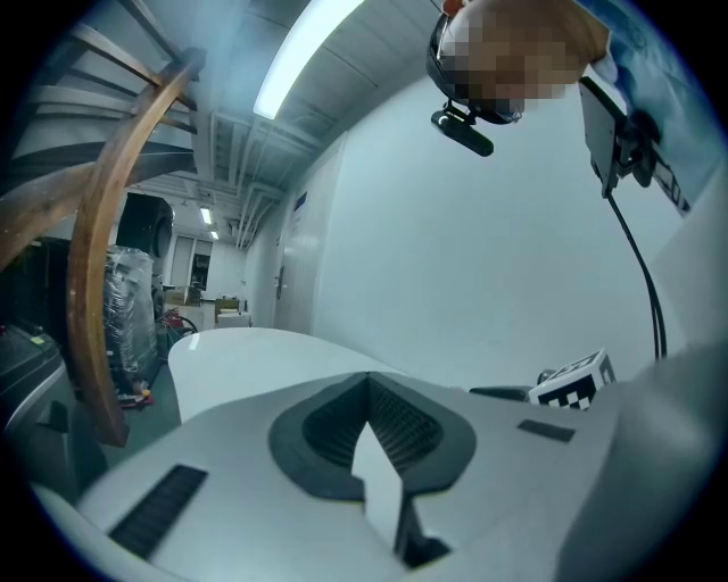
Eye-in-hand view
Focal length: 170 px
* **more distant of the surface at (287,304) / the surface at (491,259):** the surface at (287,304)
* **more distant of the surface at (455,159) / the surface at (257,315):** the surface at (257,315)
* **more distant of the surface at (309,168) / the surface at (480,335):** the surface at (309,168)
